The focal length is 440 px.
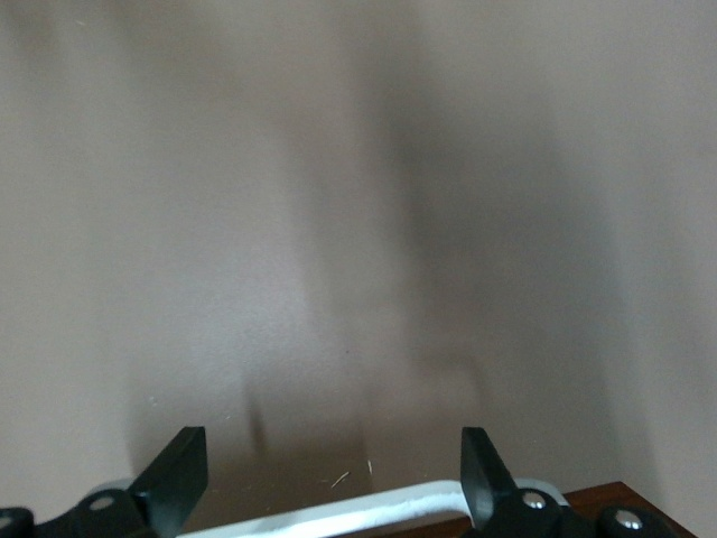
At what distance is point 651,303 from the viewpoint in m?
0.332

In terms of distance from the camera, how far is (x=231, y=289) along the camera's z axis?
321 mm

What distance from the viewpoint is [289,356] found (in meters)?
0.323

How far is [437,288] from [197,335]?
18.2cm

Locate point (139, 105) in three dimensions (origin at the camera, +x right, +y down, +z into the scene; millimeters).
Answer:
(-164, -124, 317)

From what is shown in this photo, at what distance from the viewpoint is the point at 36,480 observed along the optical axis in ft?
1.036

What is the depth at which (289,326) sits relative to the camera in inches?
12.71

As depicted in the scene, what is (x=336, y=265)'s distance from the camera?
1.064 feet

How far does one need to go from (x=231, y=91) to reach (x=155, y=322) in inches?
7.07

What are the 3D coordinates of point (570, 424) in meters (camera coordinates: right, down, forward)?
(0.160, 0.115, 0.331)

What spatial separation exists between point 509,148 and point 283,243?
0.185 m

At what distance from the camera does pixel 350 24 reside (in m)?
0.323

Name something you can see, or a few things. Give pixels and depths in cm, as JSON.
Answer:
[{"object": "handle", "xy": [336, 517], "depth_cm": 17.7}]

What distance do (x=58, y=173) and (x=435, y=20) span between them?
11.88 inches

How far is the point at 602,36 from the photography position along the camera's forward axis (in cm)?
33.1
